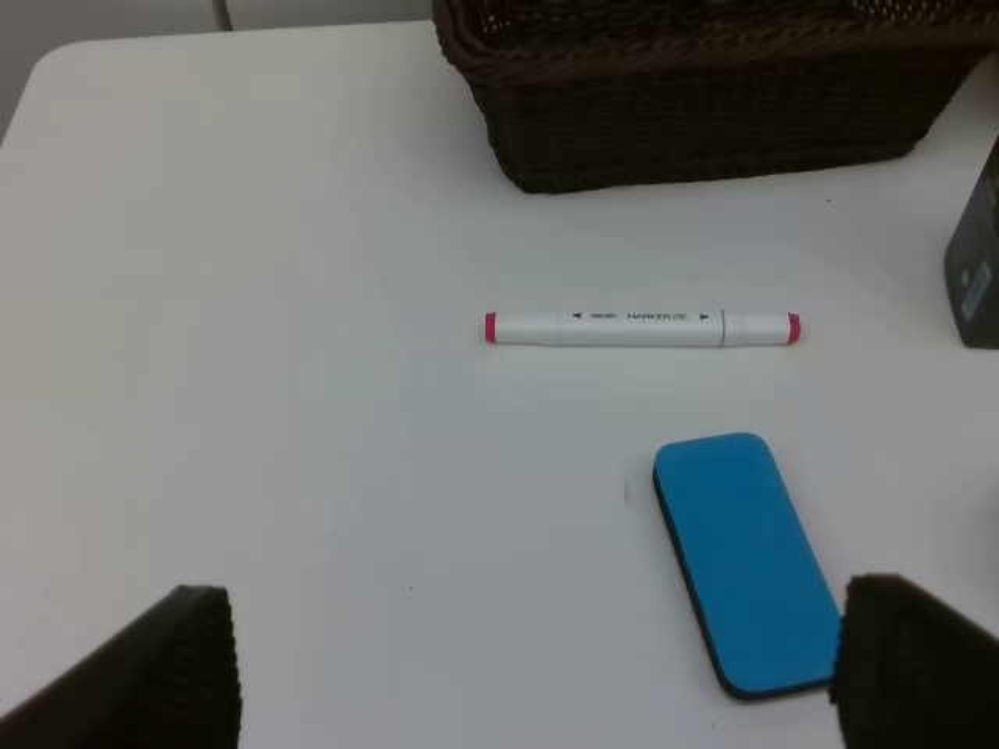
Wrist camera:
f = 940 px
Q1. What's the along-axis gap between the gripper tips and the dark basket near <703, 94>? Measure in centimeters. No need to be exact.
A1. It's 38 centimeters.

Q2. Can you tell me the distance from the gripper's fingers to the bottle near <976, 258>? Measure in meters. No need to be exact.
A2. Something like 0.38 meters.

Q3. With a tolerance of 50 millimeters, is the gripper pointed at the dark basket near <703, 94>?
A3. No.

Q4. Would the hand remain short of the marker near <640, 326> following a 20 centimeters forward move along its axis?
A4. Yes.

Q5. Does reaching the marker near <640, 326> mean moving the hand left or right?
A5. It's right for the marker near <640, 326>.

